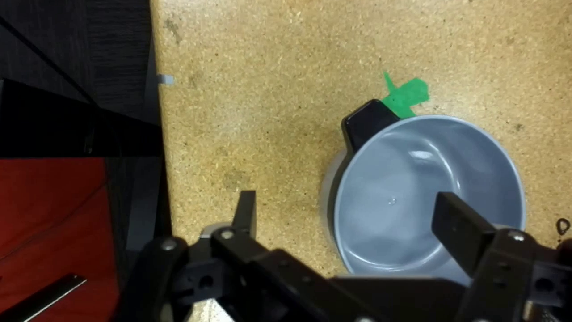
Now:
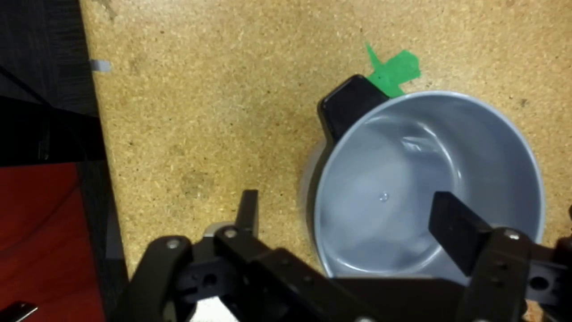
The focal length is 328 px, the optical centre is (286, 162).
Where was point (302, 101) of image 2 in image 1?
[327, 116]
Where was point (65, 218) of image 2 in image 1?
[92, 209]
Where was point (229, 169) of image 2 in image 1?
[263, 170]
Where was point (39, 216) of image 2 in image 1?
[68, 206]
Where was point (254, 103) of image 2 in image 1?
[287, 116]
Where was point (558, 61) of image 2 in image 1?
[551, 93]
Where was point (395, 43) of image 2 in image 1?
[408, 71]
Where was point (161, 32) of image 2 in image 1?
[216, 54]
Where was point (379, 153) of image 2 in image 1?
[390, 163]
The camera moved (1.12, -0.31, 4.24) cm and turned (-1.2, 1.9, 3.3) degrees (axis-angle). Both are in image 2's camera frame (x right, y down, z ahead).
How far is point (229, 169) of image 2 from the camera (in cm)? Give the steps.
In image 1: (263, 170)
Lens distortion: small
Corrected for the turn = (263, 170) rotated by (1.2, -1.9, -3.3) degrees = (252, 165)
Shift in x = 252 − 229 = 23 px
Pixels from centre = 252 − 286 = -34 px
Depth = (focal length × move right − pixels from centre × move ahead) / shift = (328 × 1.12 − (-34) × 4.24) / 23 = (367.36 − (-144.16)) / 23 = 511.52 / 23 = 22.2 cm
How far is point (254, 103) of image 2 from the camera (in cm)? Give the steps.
In image 1: (287, 116)
Lens distortion: small
Corrected for the turn = (287, 116) rotated by (1.2, -1.9, -3.3) degrees = (273, 109)
Shift in x = 273 − 254 = 19 px
Pixels from centre = 273 − 286 = -13 px
Depth = (focal length × move right − pixels from centre × move ahead) / shift = (328 × 1.12 − (-13) × 4.24) / 19 = (367.36 − (-55.12)) / 19 = 422.48 / 19 = 22.2 cm
